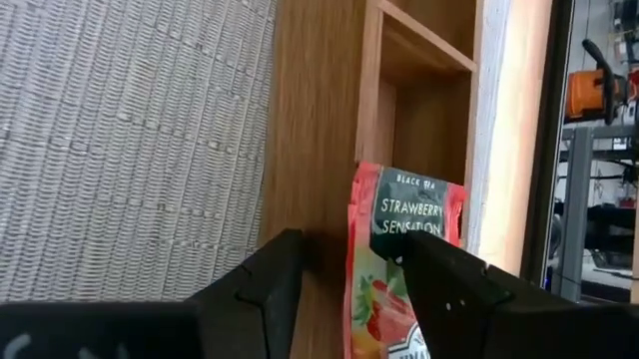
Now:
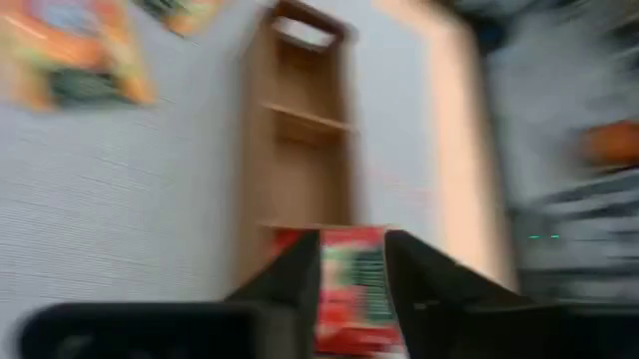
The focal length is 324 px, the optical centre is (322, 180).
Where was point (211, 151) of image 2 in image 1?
[270, 41]
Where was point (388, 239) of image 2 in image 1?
on the gripper
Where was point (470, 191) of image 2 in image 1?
[521, 148]
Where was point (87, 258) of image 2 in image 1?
[45, 232]
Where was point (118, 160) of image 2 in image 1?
[102, 26]
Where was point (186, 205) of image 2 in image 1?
[227, 138]
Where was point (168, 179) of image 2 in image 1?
[199, 83]
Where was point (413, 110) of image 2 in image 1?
[500, 32]
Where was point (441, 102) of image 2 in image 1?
[523, 28]
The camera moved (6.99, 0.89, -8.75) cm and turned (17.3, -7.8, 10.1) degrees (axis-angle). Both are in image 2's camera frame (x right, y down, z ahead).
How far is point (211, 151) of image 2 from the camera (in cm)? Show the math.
In image 1: (270, 41)
Lens distortion: small
With the camera's turn undone = (270, 41) rotated by (-17.3, 7.8, -10.1) degrees = (304, 154)
Parallax in x = 304 − 211 = 93 px
Pixels from centre = 304 − 322 = -18 px
Depth = (focal length × move right − pixels from centre × move ahead) ÷ parallax = (324 × 6.99 − (-18) × (-8.75)) ÷ 93 = (2264.76 − 157.5) ÷ 93 = 2107.26 ÷ 93 = 22.7 cm
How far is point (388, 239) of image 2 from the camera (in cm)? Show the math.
In image 1: it moves with the camera, so can't triangulate
Estimated depth ≈ 9.7 cm
